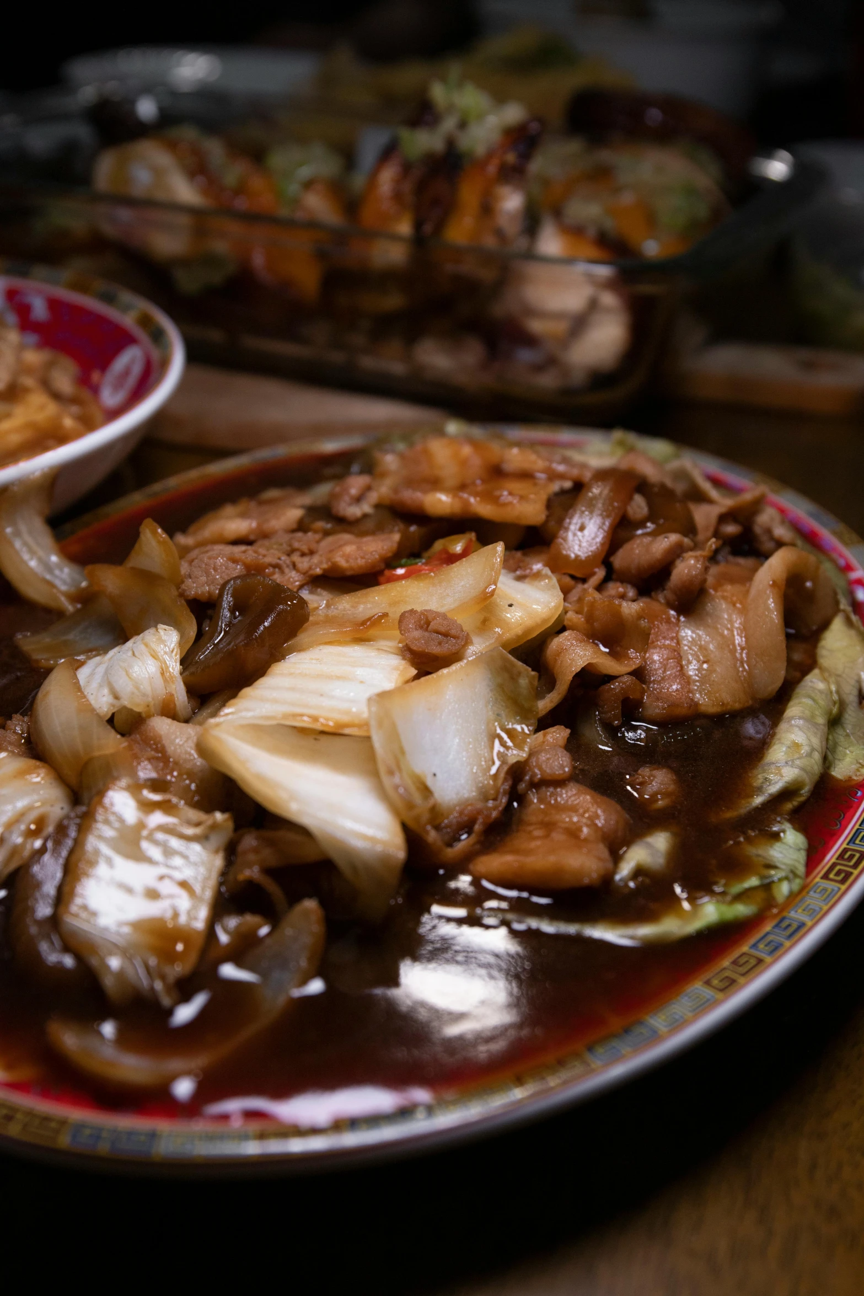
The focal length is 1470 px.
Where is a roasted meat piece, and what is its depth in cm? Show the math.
Position in the image: (557, 840)
Edges: (473, 875), (624, 813)
Size in the image = √((624 - 473)² + (875 - 813)²) = 163 px
Physical size ≈ 3.9 cm
Distance from the camera = focal length × physical size / size in the image = 1470 × 3.9 / 163 = 35.2 cm
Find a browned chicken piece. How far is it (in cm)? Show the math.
Position in the image: (286, 560)
Edges: (183, 573), (398, 545)
Size in the image = √((398 - 183)² + (573 - 545)²) = 217 px
Physical size ≈ 6.3 cm
Distance from the camera = focal length × physical size / size in the image = 1470 × 6.3 / 217 = 42.7 cm
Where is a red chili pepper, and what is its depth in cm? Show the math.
Position in the image: (424, 565)
Edges: (379, 579), (470, 550)
Size in the image = √((470 - 379)² + (579 - 550)²) = 96 px
Physical size ≈ 2.8 cm
Distance from the camera = focal length × physical size / size in the image = 1470 × 2.8 / 96 = 42.9 cm
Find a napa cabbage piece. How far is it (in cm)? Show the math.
Position in the image: (701, 911)
Edges: (504, 922), (805, 865)
Size in the image = √((805 - 504)² + (922 - 865)²) = 306 px
Physical size ≈ 7.0 cm
Distance from the camera = focal length × physical size / size in the image = 1470 × 7.0 / 306 = 33.6 cm
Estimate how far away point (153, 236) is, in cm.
64.8
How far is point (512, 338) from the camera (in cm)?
61.3
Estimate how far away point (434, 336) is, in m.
0.635
